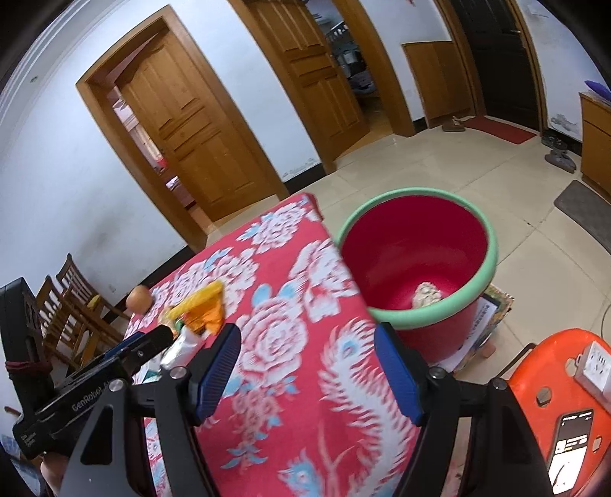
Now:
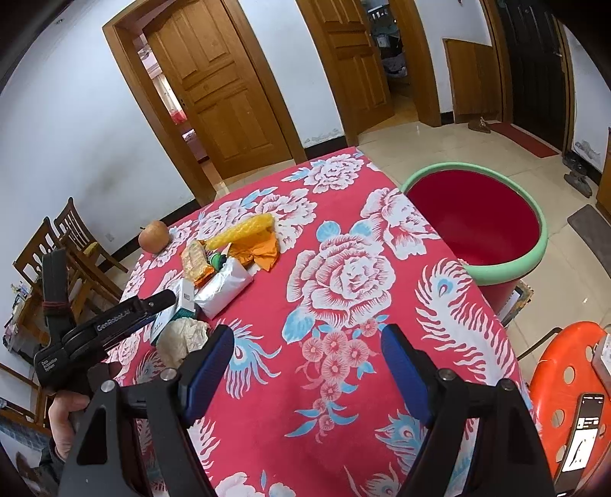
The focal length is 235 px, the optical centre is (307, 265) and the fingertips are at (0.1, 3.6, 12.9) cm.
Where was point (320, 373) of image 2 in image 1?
[244, 422]
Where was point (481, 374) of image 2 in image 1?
[375, 436]
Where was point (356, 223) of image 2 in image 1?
[284, 284]
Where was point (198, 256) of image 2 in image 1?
[168, 321]
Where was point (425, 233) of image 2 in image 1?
[342, 289]
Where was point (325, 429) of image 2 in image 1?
[245, 466]
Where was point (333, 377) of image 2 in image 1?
[252, 426]
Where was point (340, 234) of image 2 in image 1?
[269, 298]
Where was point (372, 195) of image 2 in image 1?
[304, 250]
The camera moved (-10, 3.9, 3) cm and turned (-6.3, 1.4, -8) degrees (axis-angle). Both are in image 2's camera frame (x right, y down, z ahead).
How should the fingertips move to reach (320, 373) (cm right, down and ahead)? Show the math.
In image 1: (244, 422)
Lens distortion: too large to triangulate
Depth ≈ 17.7 cm
Right of the camera ≈ 1.1 cm
Down from the camera ≈ 8.8 cm
From the fingertips = (right, down, depth) − fingertips = (1.1, 8.8, 17.7) − (0.1, 3.6, 12.9) = (1.0, 5.2, 4.8) cm
Between the fingers? no
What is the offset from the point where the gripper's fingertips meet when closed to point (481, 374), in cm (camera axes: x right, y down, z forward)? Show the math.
In image 1: (375, 436)
Lens distortion: too large to triangulate
Depth ≈ 12.6 cm
Right of the camera ≈ 13.2 cm
Down from the camera ≈ 8.2 cm
From the fingertips = (right, down, depth) − fingertips = (13.2, 8.2, 12.6) − (0.1, 3.6, 12.9) = (13.1, 4.6, -0.3) cm
Between the fingers? no
